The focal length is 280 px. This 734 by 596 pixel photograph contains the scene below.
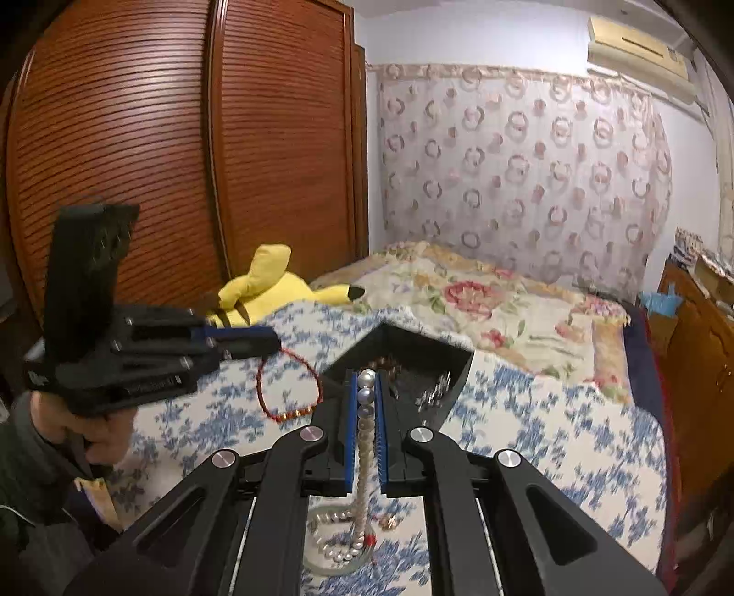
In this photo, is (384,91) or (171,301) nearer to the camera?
(171,301)

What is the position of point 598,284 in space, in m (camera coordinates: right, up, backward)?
(1.695, 0.180, -1.530)

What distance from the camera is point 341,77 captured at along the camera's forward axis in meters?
1.001

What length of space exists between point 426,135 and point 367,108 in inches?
21.60

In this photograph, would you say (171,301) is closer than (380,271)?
Yes

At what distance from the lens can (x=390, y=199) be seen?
2.242 metres

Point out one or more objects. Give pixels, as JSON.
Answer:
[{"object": "bracelet", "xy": [289, 390]}, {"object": "pale jade bangle", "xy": [342, 566]}, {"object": "white pearl necklace", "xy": [366, 394]}]

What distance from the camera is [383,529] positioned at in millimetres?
190

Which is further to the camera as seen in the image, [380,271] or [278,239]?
[380,271]

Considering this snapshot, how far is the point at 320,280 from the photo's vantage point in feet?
3.764

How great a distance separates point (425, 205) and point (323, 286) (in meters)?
1.394

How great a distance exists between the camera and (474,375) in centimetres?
35.1

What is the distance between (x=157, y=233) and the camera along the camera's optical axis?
0.666m

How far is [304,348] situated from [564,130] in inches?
81.02

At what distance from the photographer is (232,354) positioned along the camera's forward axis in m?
0.160

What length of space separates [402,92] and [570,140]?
1.313 m

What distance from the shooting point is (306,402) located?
0.327 metres

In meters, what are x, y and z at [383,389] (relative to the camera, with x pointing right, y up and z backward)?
(0.007, -0.031, -0.105)
